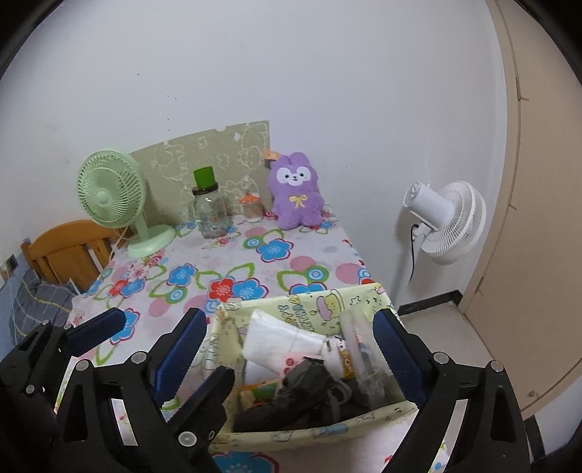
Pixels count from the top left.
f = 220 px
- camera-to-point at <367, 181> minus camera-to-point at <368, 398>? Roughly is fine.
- About 0.52 metres
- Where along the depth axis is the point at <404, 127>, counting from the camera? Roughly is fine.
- About 0.58 metres
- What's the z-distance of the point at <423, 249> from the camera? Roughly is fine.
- About 0.64 metres
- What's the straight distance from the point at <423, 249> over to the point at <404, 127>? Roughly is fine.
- About 0.41 metres
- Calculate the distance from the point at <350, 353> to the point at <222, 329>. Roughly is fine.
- About 0.14 metres
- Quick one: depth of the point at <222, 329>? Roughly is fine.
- About 0.22 metres
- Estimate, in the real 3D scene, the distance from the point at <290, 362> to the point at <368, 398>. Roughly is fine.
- About 0.09 metres
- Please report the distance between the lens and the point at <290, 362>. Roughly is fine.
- About 0.21 metres
